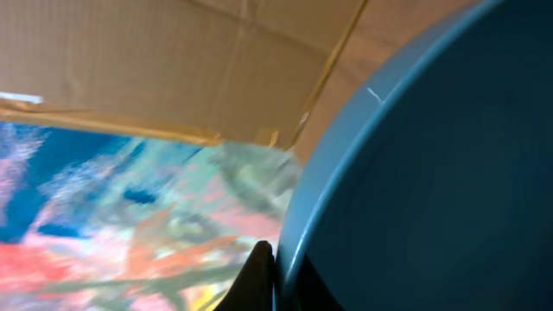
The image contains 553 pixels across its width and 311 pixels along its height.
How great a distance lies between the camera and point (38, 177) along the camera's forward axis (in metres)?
0.456

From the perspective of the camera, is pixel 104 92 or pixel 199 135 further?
pixel 199 135

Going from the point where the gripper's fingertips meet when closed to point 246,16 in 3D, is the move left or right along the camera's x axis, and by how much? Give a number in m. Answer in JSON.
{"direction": "left", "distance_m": 0.047}

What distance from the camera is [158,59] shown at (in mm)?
409

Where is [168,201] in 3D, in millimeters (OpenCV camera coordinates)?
(-235, 98, 594)

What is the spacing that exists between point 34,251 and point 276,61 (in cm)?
59.2

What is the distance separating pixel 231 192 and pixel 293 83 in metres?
0.287

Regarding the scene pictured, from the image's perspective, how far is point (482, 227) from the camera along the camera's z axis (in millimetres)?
146

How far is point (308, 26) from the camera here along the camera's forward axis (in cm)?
45.9

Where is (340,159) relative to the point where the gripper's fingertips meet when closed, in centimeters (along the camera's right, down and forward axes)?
(1.6, -3.3, -2.9)

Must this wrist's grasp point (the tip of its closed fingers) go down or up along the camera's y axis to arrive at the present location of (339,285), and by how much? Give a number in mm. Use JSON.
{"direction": "down", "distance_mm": 24}

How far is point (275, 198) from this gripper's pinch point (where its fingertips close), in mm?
626

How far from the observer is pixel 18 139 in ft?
1.341

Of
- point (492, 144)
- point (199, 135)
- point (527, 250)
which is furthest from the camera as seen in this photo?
point (199, 135)

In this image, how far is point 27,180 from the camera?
45.1cm

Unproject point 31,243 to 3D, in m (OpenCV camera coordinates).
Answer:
(-0.470, 0.167, 0.529)

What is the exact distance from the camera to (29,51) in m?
0.346

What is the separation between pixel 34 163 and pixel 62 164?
0.115 feet

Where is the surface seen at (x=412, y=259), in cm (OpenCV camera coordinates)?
(6.6, 5.1, 13.8)

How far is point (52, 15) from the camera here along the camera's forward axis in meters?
0.335

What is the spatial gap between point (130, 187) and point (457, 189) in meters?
0.550

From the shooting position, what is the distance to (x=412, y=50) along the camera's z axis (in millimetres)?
68

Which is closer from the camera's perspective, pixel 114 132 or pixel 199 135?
pixel 114 132

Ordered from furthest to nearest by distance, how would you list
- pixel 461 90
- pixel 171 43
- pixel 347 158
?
pixel 171 43
pixel 461 90
pixel 347 158

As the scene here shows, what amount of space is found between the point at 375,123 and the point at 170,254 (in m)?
0.745

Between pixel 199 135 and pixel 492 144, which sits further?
pixel 199 135

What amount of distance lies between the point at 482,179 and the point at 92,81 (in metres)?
0.461
